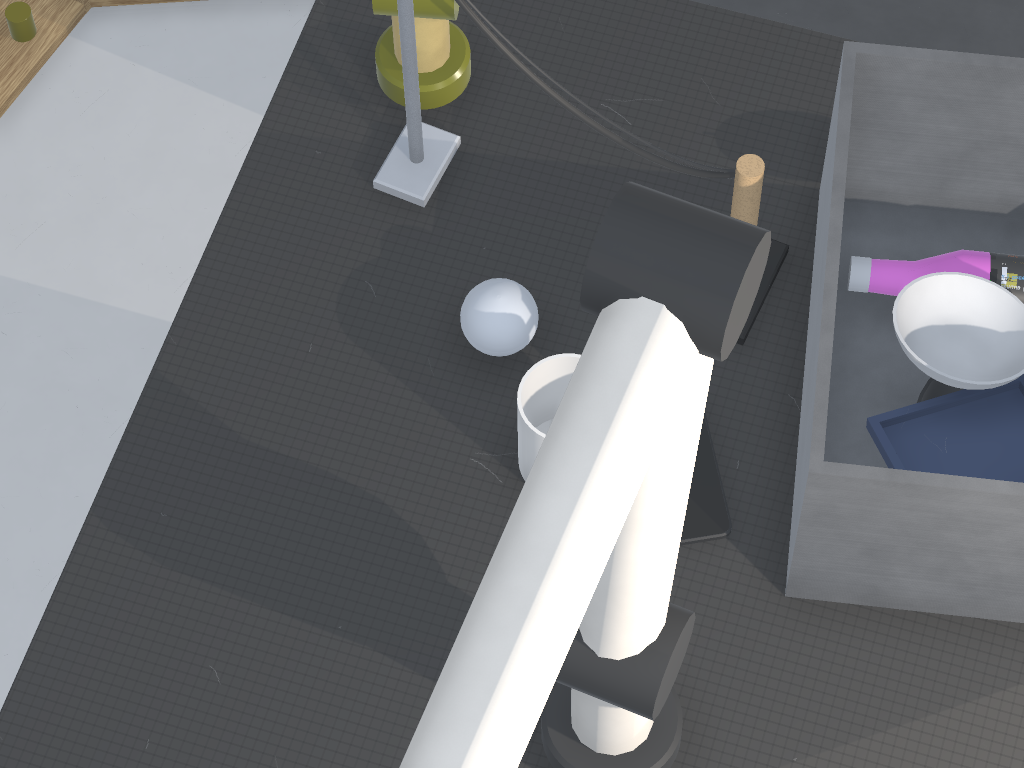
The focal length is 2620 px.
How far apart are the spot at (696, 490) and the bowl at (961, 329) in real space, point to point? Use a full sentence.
Taking depth into account, the spot at (696, 490) and the bowl at (961, 329) are 0.9 ft apart.
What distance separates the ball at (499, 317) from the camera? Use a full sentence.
In this image, the depth of the ball at (499, 317) is roughly 7.2 ft.
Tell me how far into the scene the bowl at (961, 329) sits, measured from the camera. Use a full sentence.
The bowl at (961, 329) appears at a camera distance of 7.2 ft.
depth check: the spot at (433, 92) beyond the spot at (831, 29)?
Nope
